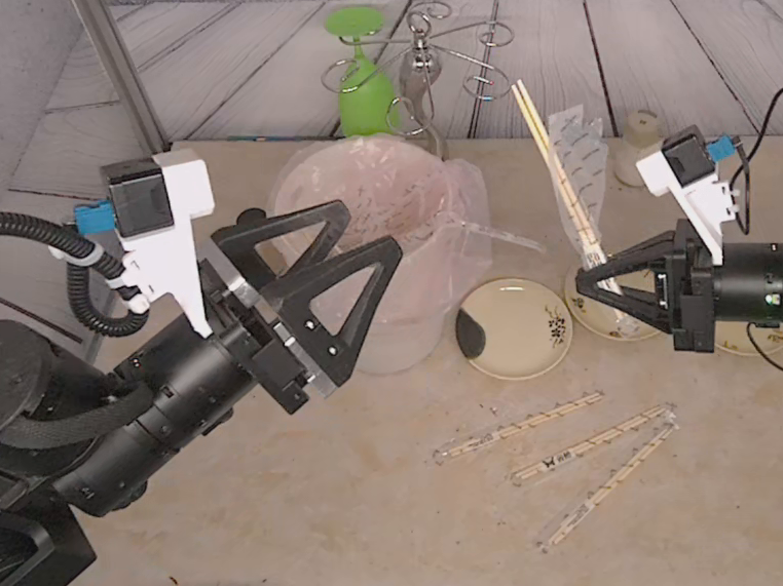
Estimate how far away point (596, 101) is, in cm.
121.6
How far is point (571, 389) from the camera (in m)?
0.961
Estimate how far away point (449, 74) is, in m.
0.960
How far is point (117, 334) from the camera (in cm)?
40.2
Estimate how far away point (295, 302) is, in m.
0.385
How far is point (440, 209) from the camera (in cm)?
83.4
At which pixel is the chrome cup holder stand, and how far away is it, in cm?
(423, 48), 92.6 cm
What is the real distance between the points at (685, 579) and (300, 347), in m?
0.625
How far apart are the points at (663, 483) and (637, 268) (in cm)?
43.7
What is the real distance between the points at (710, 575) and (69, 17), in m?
1.048
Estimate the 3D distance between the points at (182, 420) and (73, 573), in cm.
9.1
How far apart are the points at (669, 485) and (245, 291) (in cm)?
64.4
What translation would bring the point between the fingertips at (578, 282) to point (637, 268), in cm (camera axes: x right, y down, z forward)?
3.9, -1.4, -3.3
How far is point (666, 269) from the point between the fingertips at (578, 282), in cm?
7.5
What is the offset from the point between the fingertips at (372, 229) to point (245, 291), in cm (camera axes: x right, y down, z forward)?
-6.0, 3.1, -4.7
